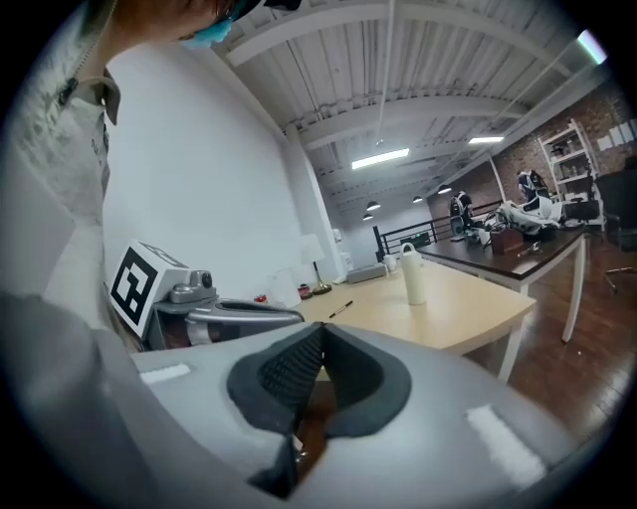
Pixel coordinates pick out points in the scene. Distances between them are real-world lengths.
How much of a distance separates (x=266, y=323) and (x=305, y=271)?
4.445 ft

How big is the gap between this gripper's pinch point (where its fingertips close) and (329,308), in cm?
56.4

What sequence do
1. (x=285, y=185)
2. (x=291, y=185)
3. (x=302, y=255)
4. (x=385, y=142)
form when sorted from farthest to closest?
(x=385, y=142)
(x=291, y=185)
(x=285, y=185)
(x=302, y=255)

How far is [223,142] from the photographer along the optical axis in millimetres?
709

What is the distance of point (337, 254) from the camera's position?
2057 mm

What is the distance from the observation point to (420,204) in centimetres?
485.7

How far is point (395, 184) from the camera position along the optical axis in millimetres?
4524

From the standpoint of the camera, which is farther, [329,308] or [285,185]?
[285,185]

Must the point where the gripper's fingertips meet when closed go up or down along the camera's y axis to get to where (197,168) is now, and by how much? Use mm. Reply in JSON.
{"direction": "up", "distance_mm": 420}

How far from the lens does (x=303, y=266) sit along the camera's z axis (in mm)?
1446

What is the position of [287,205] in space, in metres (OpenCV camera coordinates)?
(-0.358, -0.451, 1.486)

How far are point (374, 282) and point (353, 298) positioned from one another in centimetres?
20.6

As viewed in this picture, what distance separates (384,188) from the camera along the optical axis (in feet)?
15.027

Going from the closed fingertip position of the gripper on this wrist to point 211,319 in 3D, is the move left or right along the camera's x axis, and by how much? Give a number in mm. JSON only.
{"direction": "left", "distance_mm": 82}

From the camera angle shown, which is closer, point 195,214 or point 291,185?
point 195,214

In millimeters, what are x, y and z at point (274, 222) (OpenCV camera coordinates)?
(-373, -211, 1130)

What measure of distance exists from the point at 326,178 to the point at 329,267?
111.32 inches

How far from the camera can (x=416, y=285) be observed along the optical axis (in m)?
0.416

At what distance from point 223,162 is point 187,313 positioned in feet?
3.047

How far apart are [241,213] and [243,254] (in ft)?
0.806

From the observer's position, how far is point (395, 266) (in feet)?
2.809

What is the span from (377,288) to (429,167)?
546.7 centimetres

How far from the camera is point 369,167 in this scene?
361.8 centimetres

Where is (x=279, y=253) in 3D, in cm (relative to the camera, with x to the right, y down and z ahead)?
(-31.6, 2.7, 108.4)

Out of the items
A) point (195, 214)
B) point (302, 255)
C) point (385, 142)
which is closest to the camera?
point (195, 214)

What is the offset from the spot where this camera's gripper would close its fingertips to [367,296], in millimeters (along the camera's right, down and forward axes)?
(209, 158, 531)

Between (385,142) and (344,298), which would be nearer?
(344,298)
